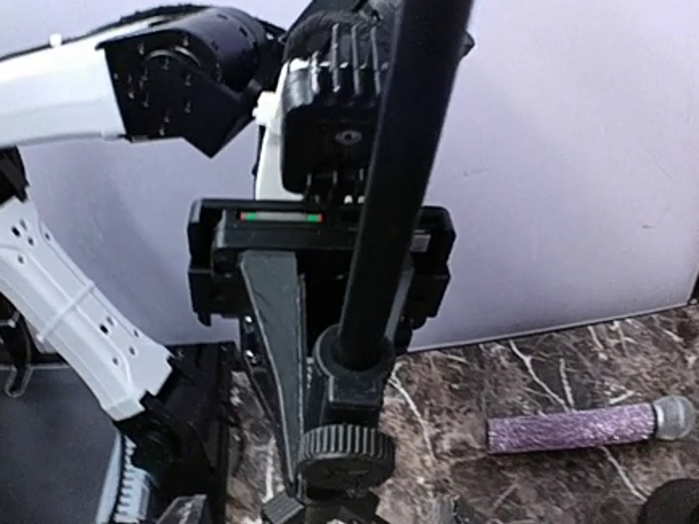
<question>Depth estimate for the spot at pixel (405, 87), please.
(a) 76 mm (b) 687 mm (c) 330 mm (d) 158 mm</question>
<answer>a</answer>
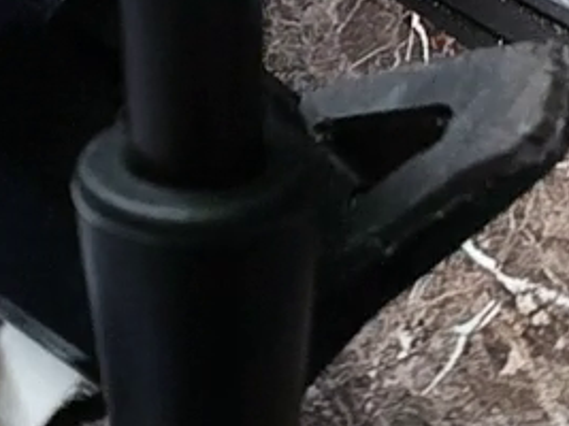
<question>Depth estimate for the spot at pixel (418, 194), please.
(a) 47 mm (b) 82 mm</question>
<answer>b</answer>
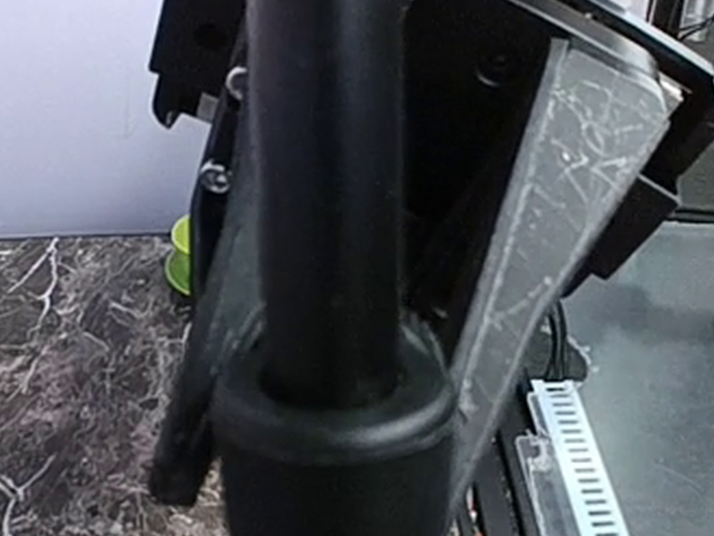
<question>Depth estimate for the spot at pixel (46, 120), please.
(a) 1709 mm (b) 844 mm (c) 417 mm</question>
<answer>b</answer>
